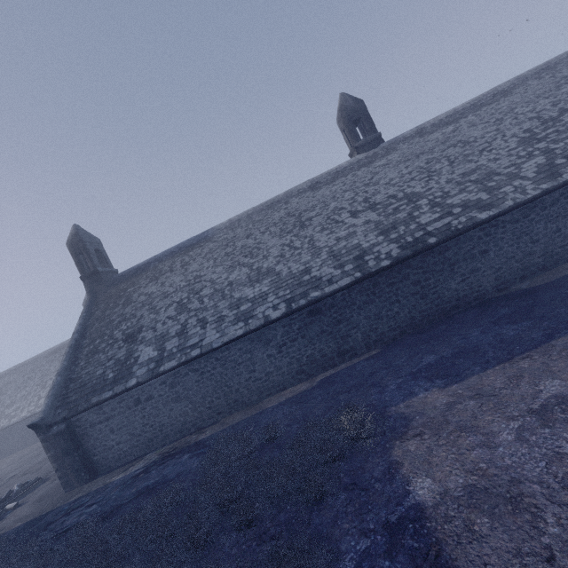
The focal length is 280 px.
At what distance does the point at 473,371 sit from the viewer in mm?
7094

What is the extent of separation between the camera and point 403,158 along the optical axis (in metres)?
16.0

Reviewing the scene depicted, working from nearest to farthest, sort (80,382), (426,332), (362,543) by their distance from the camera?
1. (362,543)
2. (426,332)
3. (80,382)

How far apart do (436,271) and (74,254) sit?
66.5ft

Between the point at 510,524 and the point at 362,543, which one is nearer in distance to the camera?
the point at 510,524

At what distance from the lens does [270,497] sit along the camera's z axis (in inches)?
230

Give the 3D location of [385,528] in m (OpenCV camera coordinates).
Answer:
(1.55, 3.73, 4.33)

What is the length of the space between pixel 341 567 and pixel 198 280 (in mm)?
12835

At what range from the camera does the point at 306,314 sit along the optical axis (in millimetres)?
11547

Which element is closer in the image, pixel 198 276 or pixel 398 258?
pixel 398 258

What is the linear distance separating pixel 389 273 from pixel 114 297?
15174mm

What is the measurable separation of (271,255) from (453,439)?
415 inches

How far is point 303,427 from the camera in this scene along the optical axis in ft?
24.6

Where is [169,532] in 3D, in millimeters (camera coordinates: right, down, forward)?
(-2314, 5051, 5762)

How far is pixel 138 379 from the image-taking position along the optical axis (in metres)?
11.9

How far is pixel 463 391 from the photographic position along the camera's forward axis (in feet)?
21.4

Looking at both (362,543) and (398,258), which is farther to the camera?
(398,258)

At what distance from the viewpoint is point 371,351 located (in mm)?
11406

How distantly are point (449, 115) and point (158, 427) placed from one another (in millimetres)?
22757

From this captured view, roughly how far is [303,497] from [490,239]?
11.2 meters

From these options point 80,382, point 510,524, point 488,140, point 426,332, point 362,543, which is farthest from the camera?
point 488,140

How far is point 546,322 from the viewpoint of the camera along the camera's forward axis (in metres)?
7.69

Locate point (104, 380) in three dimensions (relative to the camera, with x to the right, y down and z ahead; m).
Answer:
(-7.98, 4.28, 12.61)
